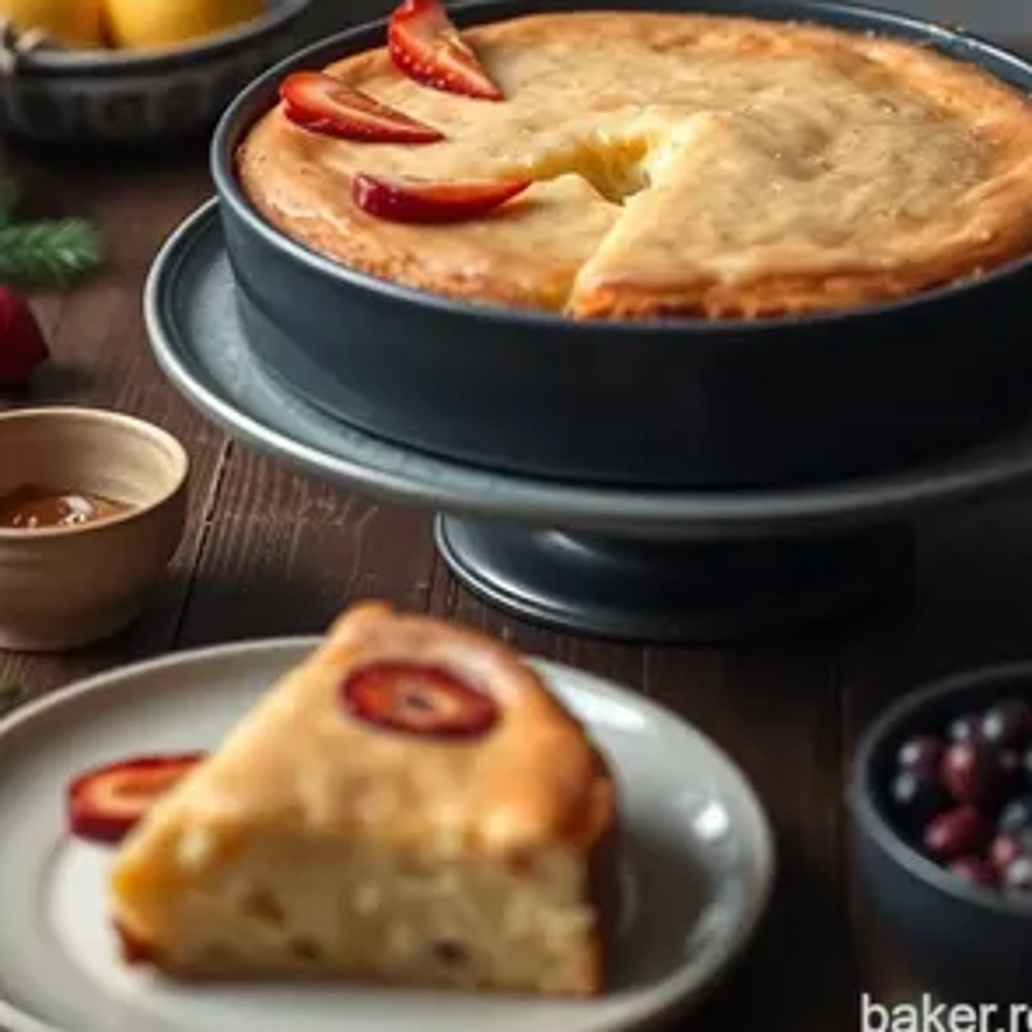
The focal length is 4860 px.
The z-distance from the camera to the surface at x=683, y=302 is 1.2 metres.
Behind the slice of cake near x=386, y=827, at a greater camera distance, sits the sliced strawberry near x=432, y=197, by 0.2 metres.
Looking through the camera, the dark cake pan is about 1.2 metres away.
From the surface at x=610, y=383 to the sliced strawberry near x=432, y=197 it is 0.1 metres.
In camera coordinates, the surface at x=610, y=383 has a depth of 1.2 metres.
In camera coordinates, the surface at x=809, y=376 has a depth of 1.2 metres.
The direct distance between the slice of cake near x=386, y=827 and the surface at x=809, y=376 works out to 0.2 metres.
